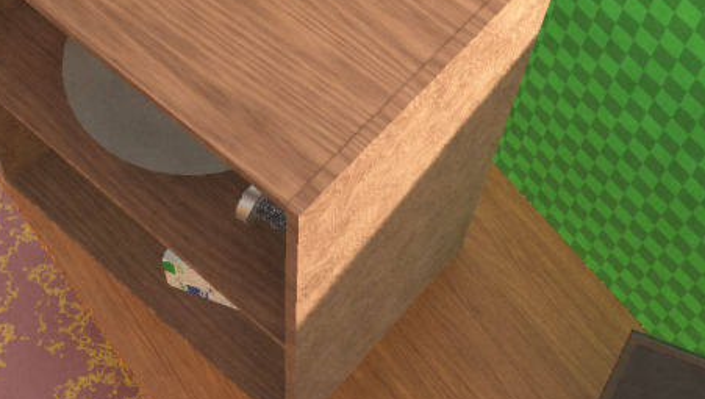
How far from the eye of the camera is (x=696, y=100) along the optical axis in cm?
137.0

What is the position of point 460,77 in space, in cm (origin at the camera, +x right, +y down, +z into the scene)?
(8.0, -9.1, 81.5)

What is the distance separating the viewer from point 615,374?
1.131 meters

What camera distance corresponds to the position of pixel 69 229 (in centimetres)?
131.4

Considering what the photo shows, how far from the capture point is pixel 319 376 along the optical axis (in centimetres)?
112.5

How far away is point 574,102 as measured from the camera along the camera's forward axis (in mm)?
1604

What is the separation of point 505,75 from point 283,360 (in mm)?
481

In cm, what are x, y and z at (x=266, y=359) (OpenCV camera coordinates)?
(-9.9, 18.2, 125.8)

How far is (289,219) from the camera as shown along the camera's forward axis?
724 millimetres

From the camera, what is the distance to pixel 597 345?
1.300m

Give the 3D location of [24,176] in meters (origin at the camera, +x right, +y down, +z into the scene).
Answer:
(-0.405, -0.029, 1.342)

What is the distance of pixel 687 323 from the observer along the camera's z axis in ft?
5.555

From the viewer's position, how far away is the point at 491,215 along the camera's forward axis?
136.6 cm
